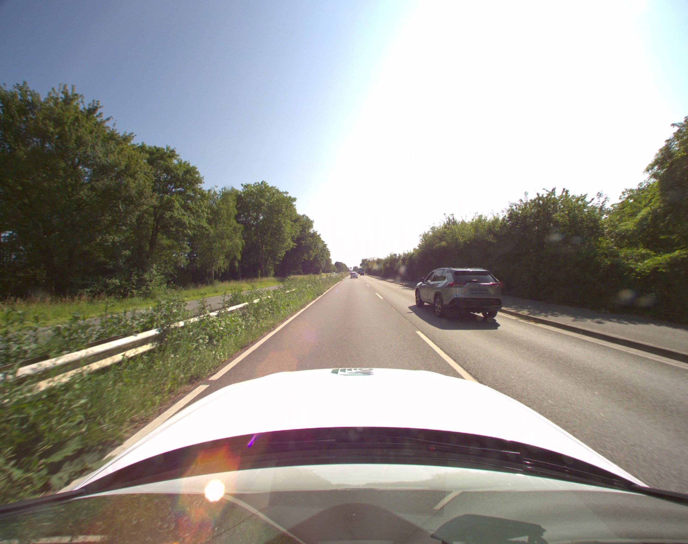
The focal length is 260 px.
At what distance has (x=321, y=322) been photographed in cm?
783

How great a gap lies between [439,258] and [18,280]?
113ft

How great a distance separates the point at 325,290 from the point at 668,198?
17289 mm

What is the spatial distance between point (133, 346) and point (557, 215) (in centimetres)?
1475

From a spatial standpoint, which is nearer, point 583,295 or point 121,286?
point 583,295

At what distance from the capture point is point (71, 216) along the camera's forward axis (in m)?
14.1

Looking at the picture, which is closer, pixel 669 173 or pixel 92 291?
pixel 669 173

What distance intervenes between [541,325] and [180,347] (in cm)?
881

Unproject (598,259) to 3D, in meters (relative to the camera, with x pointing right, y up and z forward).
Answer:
(8.74, 0.38, 9.00)

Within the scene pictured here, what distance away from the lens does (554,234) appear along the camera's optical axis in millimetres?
11570

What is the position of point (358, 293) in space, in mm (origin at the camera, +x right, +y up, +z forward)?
(698, -1589, 18248)

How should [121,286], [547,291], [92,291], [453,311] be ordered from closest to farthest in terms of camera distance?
[453,311], [547,291], [92,291], [121,286]

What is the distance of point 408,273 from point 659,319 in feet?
107

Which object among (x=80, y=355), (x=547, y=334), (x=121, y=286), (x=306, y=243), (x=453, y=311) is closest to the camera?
(x=80, y=355)

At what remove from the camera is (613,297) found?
27.3ft

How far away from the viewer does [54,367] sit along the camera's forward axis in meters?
2.61

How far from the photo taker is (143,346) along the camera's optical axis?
3.78 m

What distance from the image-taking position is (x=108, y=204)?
597 inches

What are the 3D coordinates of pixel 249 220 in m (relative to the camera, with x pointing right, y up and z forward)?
(-15.82, 7.87, 40.78)

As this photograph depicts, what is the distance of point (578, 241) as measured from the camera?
35.7 feet

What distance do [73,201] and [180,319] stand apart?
50.4ft

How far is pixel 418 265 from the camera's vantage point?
33385 millimetres

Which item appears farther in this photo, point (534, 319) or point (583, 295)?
point (583, 295)
